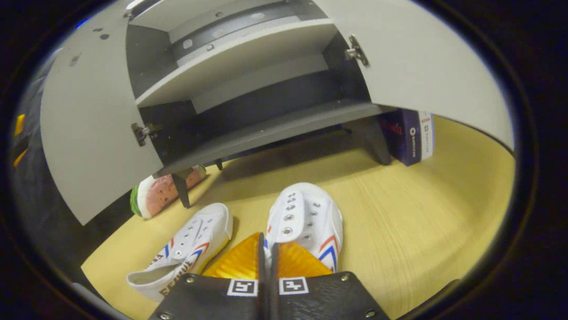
What is the depth value of the point at column 379, row 171 (cm)? Digits only.
=> 28.0
Report the depth value at the point at column 168, row 170. I need it in cm. Digits only.
=> 28.6
Farther one, the point at column 265, row 73 or the point at column 137, row 119?
=> point at column 265, row 73
Order the point at column 250, row 179 and the point at column 350, row 263 by distance to the camera: which is closest?
=> point at column 350, row 263
